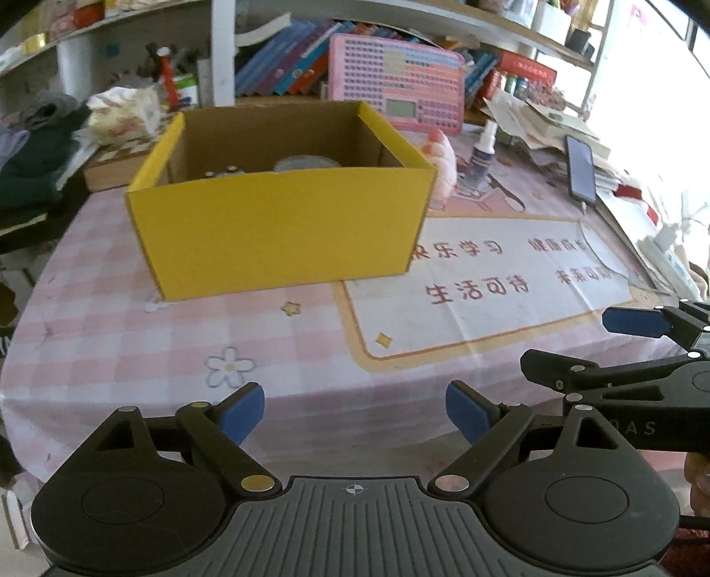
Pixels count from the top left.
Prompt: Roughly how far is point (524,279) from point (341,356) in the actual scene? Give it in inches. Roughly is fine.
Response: around 10in

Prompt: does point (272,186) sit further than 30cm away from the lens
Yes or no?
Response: no

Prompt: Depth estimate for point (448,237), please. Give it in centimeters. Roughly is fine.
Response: around 39cm

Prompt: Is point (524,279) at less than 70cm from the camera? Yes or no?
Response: yes

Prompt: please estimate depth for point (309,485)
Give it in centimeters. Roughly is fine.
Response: around 6cm

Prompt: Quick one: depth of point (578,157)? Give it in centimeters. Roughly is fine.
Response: around 54cm

